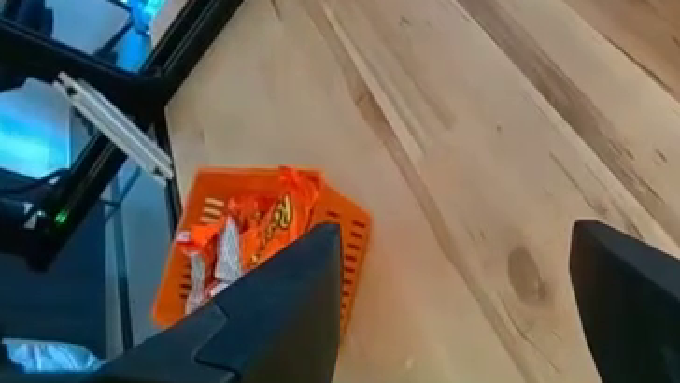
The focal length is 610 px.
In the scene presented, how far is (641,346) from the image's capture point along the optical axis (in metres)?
0.078

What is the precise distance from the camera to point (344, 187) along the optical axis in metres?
0.424

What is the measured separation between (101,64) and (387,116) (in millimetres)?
374

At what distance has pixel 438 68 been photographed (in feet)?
1.272

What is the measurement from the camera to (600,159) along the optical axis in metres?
0.284

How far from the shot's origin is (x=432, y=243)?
0.349 metres

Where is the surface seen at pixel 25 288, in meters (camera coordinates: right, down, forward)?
(-1.175, 0.359, 2.480)

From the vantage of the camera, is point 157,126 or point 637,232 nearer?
point 637,232

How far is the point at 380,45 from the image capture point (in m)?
0.439

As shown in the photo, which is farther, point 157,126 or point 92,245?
point 92,245

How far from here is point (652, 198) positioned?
25.8cm

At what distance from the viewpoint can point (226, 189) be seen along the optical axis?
1.458 feet

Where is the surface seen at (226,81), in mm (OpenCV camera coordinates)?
(-108, -108, 604)

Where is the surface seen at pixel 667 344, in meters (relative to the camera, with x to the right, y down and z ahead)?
(0.041, 0.019, 0.072)

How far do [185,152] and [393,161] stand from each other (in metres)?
0.297

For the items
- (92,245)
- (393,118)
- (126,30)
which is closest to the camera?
(393,118)

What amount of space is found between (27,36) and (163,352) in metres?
0.621

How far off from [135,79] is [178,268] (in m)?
0.297

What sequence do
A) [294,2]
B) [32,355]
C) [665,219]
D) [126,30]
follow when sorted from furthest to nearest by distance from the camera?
[126,30] > [32,355] > [294,2] > [665,219]

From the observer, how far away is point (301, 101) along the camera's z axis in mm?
496

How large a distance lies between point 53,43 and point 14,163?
262.5cm

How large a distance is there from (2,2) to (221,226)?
352 millimetres

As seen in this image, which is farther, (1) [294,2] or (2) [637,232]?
(1) [294,2]
